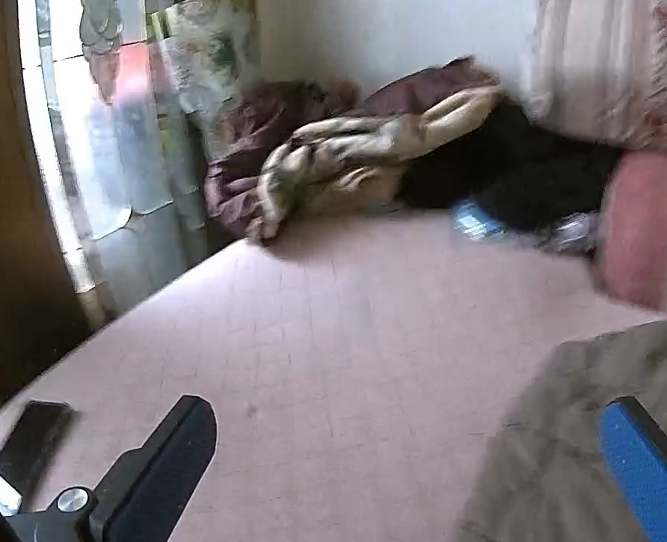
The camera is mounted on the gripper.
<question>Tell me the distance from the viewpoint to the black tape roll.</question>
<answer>not visible</answer>
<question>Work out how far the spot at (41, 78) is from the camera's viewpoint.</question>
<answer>68.4 centimetres</answer>
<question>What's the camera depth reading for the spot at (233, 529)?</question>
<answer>32.5 centimetres</answer>
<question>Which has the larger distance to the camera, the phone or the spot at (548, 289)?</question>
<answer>the spot at (548, 289)</answer>
